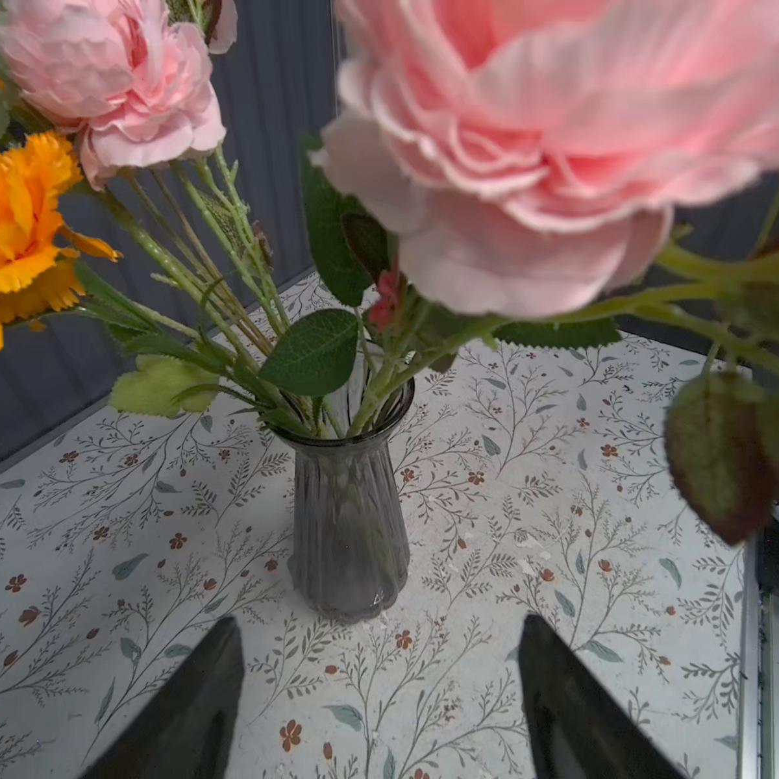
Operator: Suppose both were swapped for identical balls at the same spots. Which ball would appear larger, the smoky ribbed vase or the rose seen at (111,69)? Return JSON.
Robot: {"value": "the rose"}
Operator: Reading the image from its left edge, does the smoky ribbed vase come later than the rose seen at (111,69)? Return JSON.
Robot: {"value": "yes"}
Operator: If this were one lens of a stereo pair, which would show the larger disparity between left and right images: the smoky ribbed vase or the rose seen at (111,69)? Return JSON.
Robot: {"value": "the rose"}
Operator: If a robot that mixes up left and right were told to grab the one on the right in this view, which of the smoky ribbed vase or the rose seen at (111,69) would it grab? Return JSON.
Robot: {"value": "the rose"}
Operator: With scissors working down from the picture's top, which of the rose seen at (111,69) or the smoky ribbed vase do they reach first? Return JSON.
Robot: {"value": "the rose"}
